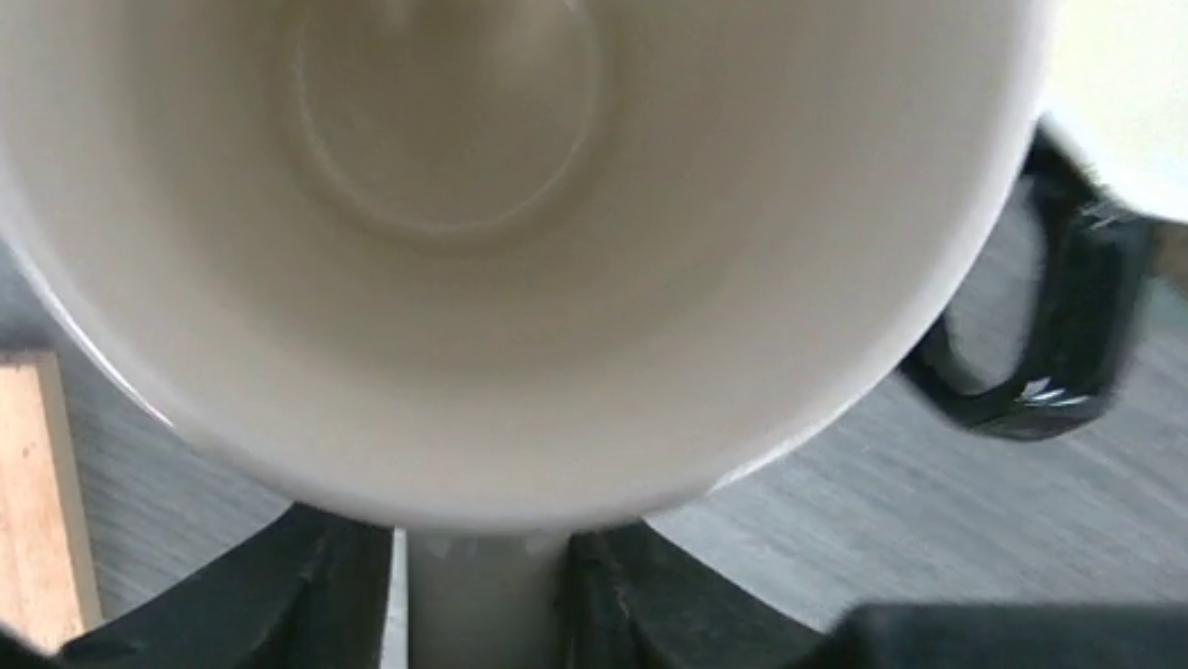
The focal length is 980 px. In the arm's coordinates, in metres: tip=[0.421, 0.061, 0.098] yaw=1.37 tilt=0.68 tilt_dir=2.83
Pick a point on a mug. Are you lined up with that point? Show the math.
Mug: at (490, 114)
Spot straight below the gripper: (463, 470)
Offset right in the picture: about 0.006 m
Offset up in the picture: about 0.053 m
Picture right, in the arm's axes = (cos(yaw), sin(yaw)) = (cos(1.37), sin(1.37)) = (0.199, 0.980)
Picture up, in the arm's axes = (-sin(yaw), cos(yaw)) = (-0.980, 0.199)
Move = offset right * picture right + offset up * picture up = 0.006 * (0.199, 0.980) + 0.053 * (-0.980, 0.199) = (-0.051, 0.016) m
Goal = tip + move = (0.421, 0.061) + (-0.051, 0.016) = (0.370, 0.077) m
Length of the move = sqrt((-0.051)^2 + 0.016^2) = 0.053 m
Lined up (within 0.02 m)? 0.053 >= 0.02, so no
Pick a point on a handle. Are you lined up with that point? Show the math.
Handle: at (1050, 397)
Spot straight below the gripper: (463, 470)
Offset right in the picture: about 0.080 m
Offset up in the picture: about 0.015 m
Picture right, in the arm's axes = (cos(yaw), sin(yaw)) = (cos(1.37), sin(1.37)) = (0.199, 0.980)
Picture up, in the arm's axes = (-sin(yaw), cos(yaw)) = (-0.980, 0.199)
Move = offset right * picture right + offset up * picture up = 0.080 * (0.199, 0.980) + 0.015 * (-0.980, 0.199) = (0.001, 0.081) m
Goal = tip + move = (0.421, 0.061) + (0.001, 0.081) = (0.422, 0.142) m
Length of the move = sqrt(0.001^2 + 0.081^2) = 0.081 m
Lined up (within 0.02 m)? 0.081 >= 0.02, so no
